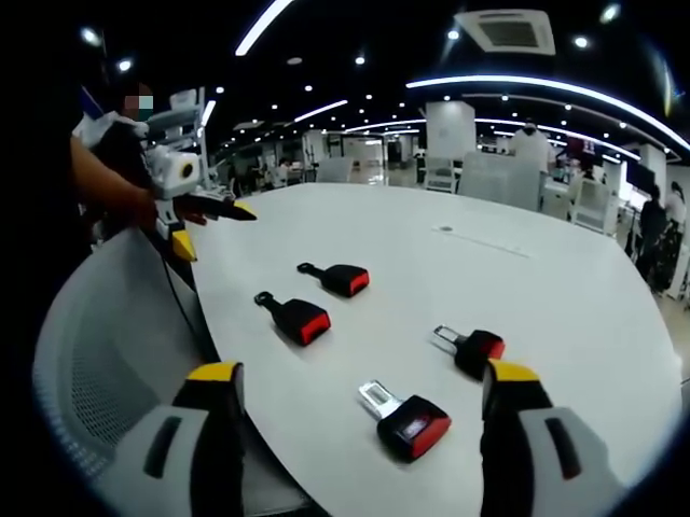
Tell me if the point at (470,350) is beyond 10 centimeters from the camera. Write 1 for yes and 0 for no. 1
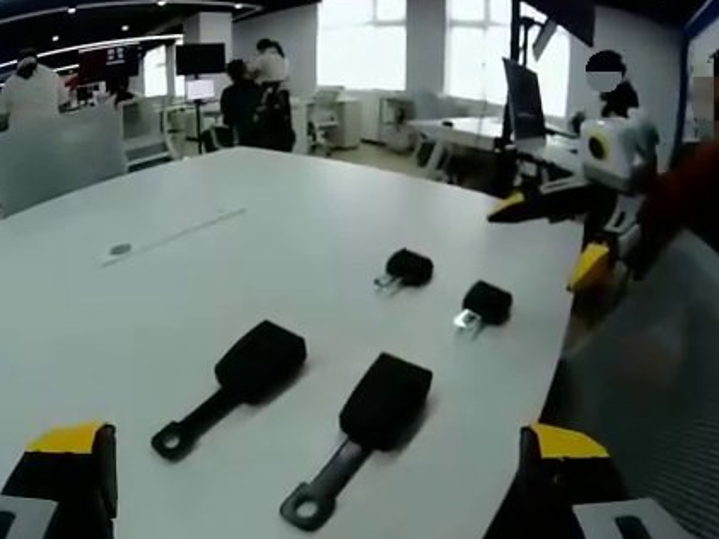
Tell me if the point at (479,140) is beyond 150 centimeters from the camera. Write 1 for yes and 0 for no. 1
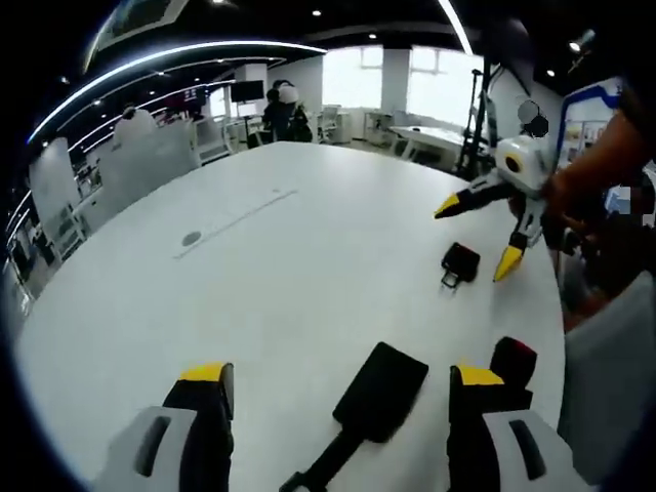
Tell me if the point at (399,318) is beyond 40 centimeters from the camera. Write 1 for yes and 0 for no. 0
